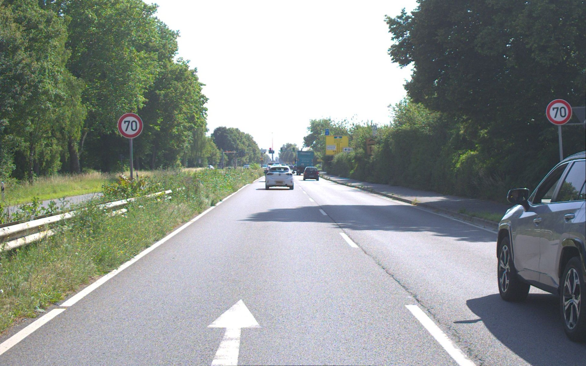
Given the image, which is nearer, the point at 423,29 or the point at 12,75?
the point at 423,29

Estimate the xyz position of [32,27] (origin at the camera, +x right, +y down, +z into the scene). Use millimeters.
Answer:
(-13964, -8148, 56402)

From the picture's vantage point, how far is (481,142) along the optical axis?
51009 millimetres

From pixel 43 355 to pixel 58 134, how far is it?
6266 centimetres

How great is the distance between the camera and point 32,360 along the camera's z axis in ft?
27.4

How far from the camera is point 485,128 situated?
4404 centimetres

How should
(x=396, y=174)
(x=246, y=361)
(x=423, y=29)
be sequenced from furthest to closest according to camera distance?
(x=396, y=174) → (x=423, y=29) → (x=246, y=361)

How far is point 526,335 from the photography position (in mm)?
9587

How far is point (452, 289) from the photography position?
1303 centimetres

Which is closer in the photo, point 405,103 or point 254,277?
point 254,277

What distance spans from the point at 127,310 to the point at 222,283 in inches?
105

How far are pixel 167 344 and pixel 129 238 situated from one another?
784cm

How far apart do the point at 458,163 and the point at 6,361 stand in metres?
43.5

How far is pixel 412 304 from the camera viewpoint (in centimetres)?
1144

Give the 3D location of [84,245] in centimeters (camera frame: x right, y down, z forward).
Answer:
(-280, 90, 1416)

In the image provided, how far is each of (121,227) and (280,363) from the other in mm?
9240

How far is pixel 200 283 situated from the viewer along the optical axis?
13.6 m

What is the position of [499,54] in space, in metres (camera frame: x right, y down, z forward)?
(6.99, -4.16, 35.04)

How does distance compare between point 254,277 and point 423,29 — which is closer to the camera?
point 254,277

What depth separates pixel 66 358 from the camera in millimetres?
8341

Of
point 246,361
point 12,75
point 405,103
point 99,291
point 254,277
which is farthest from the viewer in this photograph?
point 405,103

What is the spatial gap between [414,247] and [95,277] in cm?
821

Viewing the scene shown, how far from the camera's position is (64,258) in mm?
12741
